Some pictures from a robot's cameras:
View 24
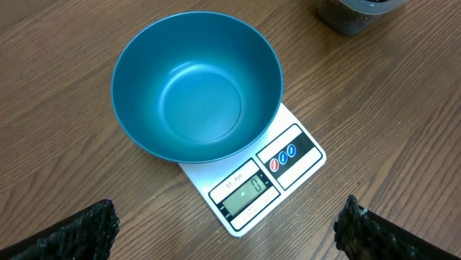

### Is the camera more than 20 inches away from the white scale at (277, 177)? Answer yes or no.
no

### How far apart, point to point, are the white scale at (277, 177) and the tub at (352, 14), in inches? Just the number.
9.9

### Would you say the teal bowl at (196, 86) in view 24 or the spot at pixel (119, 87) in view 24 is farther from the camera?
teal bowl at (196, 86) in view 24

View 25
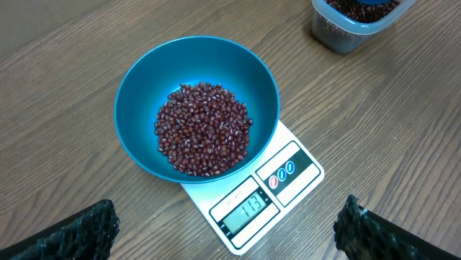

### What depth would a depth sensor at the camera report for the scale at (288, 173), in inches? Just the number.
11.5

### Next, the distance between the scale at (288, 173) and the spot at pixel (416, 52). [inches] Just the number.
12.6

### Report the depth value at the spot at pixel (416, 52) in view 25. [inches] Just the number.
15.4

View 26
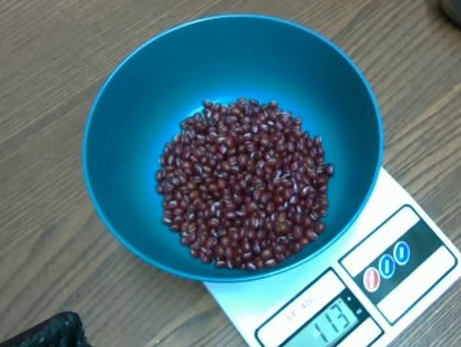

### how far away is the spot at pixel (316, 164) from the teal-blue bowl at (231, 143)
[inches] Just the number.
2.3

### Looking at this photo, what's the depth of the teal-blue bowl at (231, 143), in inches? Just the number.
11.6

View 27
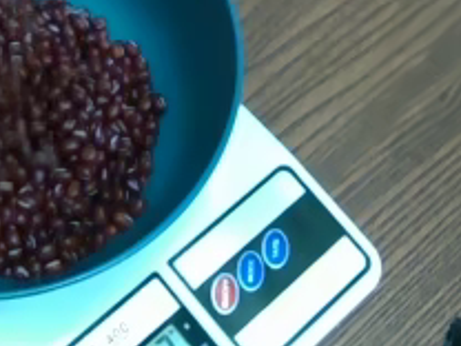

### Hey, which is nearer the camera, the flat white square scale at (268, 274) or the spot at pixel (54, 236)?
spot at pixel (54, 236)

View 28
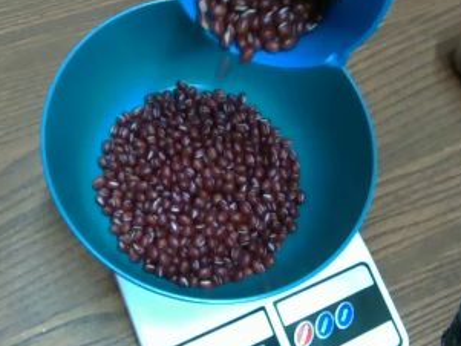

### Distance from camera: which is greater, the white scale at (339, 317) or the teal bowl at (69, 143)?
white scale

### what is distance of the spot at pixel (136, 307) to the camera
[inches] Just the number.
11.2

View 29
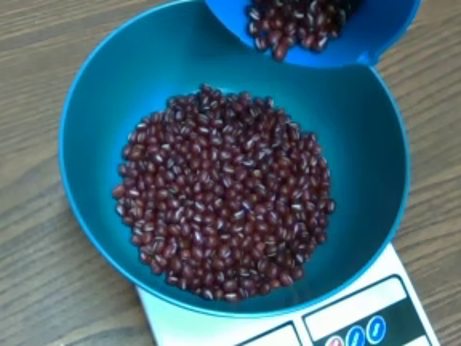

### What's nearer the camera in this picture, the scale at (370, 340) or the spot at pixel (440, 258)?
scale at (370, 340)

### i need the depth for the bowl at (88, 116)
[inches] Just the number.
10.3

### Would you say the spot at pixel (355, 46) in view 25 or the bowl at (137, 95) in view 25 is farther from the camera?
spot at pixel (355, 46) in view 25

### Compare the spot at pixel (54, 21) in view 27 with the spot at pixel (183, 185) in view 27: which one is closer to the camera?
spot at pixel (183, 185) in view 27

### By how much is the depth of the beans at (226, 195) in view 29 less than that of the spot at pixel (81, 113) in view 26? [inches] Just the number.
4.1

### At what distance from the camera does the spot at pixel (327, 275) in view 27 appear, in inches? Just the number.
12.2

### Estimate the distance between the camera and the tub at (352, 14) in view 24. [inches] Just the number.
12.8

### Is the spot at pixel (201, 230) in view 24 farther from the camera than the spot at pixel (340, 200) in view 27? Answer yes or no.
no

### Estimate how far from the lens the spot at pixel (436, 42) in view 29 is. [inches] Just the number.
16.5

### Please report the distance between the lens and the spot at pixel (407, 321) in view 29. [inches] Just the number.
12.0

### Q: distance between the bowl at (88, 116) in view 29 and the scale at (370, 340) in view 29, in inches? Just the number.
7.9

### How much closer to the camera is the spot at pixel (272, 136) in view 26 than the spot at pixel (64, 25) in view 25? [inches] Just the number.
4.6

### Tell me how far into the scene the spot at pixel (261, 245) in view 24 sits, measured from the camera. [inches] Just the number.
10.6

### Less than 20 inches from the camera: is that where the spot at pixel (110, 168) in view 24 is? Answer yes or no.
yes

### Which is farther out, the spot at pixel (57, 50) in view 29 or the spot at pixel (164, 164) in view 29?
spot at pixel (57, 50) in view 29

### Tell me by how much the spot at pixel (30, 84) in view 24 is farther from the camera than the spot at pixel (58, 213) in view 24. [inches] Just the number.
2.3

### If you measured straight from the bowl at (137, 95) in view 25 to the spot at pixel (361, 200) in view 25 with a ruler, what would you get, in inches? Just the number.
12.0

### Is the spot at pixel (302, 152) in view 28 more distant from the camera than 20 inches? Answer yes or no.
no

